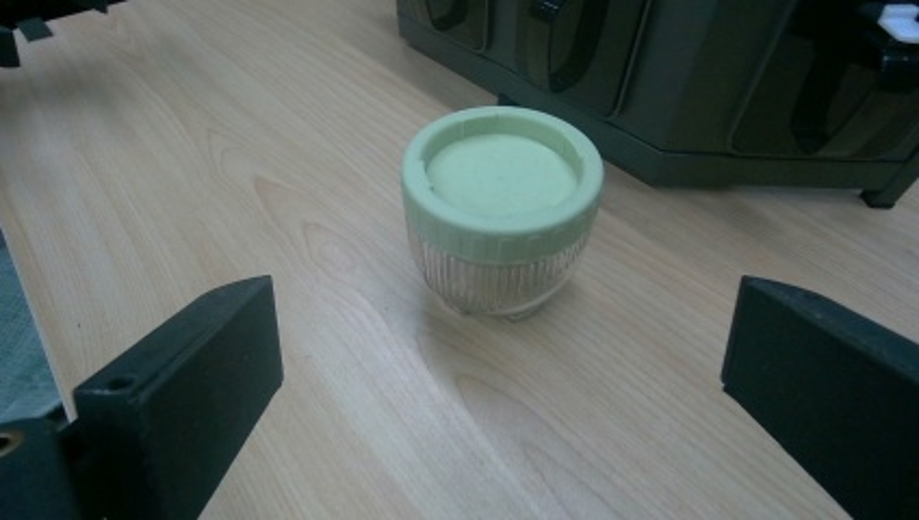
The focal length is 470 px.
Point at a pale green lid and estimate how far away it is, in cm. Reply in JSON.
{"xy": [501, 167], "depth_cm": 19.5}
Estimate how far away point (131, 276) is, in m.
0.242
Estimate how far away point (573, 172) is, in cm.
19.1
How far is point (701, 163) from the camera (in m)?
0.259
